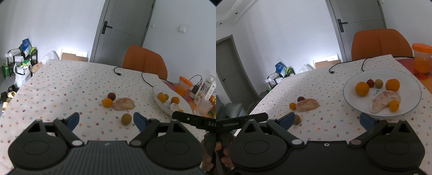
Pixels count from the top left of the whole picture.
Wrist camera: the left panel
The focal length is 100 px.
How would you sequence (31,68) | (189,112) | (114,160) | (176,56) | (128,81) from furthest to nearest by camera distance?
(31,68) > (176,56) > (128,81) > (189,112) > (114,160)

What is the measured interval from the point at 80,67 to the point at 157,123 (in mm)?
436

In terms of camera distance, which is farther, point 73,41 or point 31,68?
point 73,41

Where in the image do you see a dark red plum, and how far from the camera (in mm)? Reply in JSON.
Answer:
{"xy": [111, 95], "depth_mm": 294}

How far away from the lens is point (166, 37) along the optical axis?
3.665ft

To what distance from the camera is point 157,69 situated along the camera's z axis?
0.84 m

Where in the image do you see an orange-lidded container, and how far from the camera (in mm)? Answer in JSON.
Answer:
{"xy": [183, 86], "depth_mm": 478}

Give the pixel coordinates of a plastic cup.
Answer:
(203, 106)

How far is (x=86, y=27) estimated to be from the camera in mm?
1391

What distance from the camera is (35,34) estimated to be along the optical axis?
1.20 metres

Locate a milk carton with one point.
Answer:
(208, 88)

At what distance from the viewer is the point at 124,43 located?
1.65m

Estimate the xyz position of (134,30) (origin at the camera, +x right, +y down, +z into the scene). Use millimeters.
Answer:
(494, -1066, 1531)

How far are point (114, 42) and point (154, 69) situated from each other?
103.9 centimetres

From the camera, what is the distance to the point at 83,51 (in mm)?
1601

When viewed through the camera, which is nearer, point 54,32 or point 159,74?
point 159,74

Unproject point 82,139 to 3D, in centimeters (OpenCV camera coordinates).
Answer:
(-4.7, 9.4, 17.2)

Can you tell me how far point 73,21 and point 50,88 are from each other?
5.072ft

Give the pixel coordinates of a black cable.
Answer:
(144, 80)

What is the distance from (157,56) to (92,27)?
116.2cm

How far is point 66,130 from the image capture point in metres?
0.07

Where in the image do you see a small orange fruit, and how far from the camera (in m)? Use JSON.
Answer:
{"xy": [107, 102], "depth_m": 0.265}

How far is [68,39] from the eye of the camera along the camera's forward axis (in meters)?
1.44
